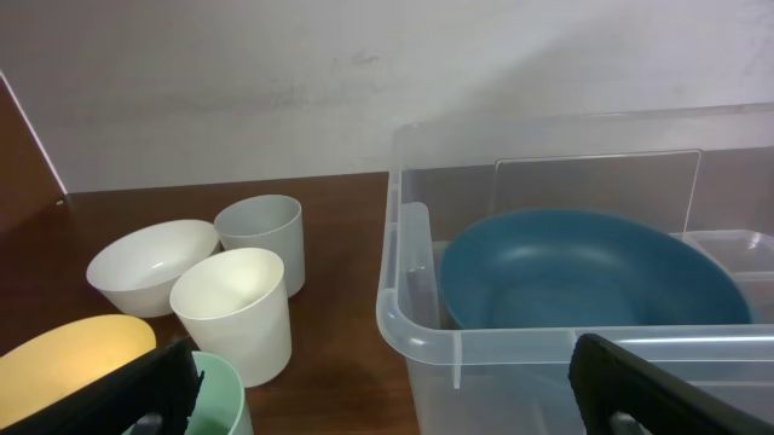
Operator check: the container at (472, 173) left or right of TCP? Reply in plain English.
With the gripper as reference, the container at (472, 173) sits to the right.
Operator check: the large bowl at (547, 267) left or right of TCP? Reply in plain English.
With the gripper as reference, the large bowl at (547, 267) sits to the right.
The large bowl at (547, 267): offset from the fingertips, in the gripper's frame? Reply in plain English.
Using the gripper's own axes, the move from the fingertips to the large bowl at (547, 267) is 14.1 cm right, 12.1 cm down and 22.4 cm forward.
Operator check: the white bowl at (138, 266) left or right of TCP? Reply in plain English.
With the gripper as reference, the white bowl at (138, 266) sits to the left.
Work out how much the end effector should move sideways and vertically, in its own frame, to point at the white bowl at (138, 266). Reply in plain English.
The in-plane displacement from the gripper axis to the white bowl at (138, 266) amounts to 26.1 cm left and 15.1 cm down.
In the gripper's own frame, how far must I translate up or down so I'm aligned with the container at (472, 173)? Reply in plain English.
The up/down move of the end effector in its own frame that lines it up with the container at (472, 173) is 5.2 cm down.
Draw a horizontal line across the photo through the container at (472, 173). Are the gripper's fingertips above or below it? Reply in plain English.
The gripper's fingertips appear below the container at (472, 173) in the photo.
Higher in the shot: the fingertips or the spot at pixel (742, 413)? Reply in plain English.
In the shot, the fingertips appear higher than the spot at pixel (742, 413).
